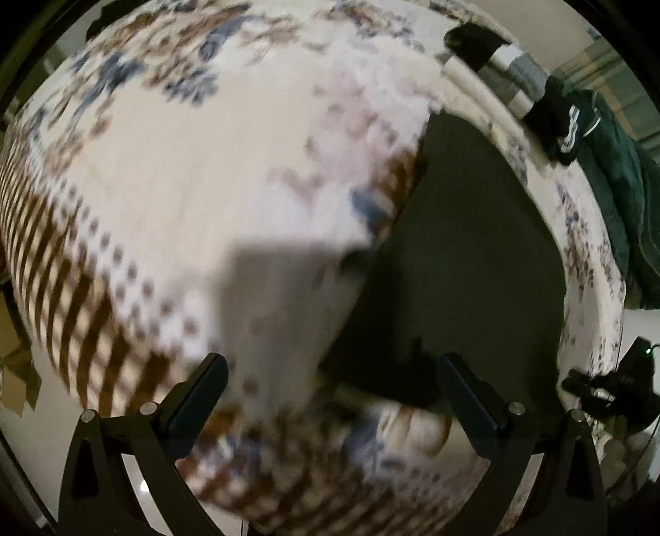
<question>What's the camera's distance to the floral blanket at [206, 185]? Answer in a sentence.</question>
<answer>The range from the camera to the floral blanket at [206, 185] is 15.4cm.</answer>
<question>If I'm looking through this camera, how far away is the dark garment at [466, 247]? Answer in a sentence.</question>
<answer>In this image, the depth of the dark garment at [466, 247] is roughly 19.6cm.</answer>
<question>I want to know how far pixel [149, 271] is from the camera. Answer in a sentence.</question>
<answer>Pixel [149, 271] sits 13.8cm from the camera.</answer>
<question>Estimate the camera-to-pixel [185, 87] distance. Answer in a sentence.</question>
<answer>Relative to the camera, pixel [185, 87] sits at a depth of 15.5cm.</answer>
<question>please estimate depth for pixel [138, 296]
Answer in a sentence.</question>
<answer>The estimated depth of pixel [138, 296] from the camera is 13.3cm.</answer>
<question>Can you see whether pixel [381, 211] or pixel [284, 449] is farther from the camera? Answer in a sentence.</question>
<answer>Looking at pixel [381, 211] and pixel [284, 449], the one further back is pixel [381, 211].</answer>
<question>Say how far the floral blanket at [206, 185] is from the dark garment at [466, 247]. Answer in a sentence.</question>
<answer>distance from the floral blanket at [206, 185] to the dark garment at [466, 247] is roughly 21.3cm</answer>
